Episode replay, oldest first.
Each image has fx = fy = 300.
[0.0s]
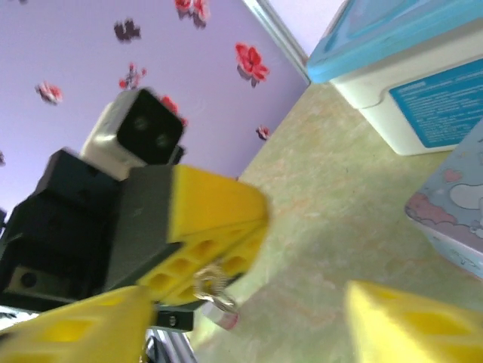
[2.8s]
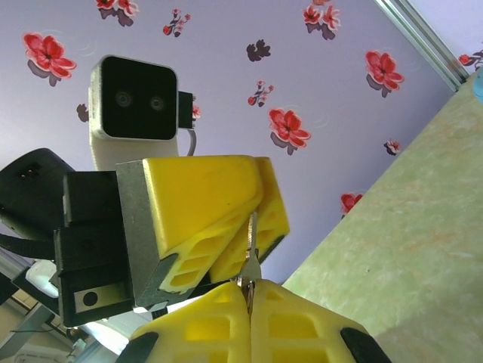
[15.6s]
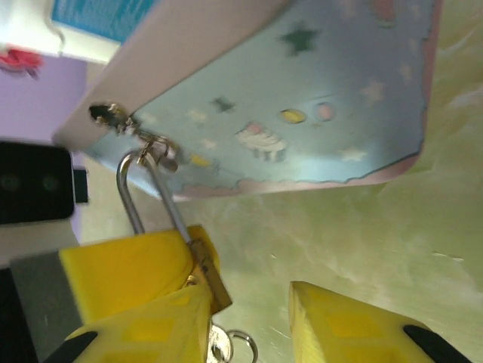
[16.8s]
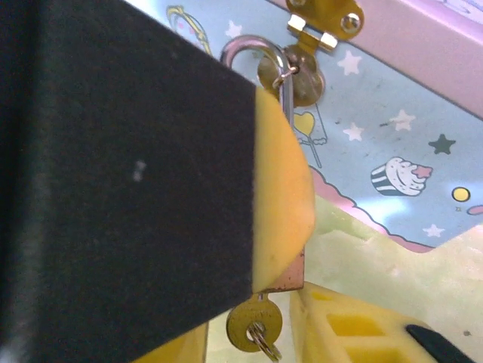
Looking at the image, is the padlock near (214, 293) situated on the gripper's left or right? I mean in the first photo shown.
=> left
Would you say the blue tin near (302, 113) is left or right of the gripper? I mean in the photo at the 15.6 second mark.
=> right
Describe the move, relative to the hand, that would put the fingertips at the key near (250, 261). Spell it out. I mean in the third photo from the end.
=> zero centimetres to the right, one centimetre up, zero centimetres forward
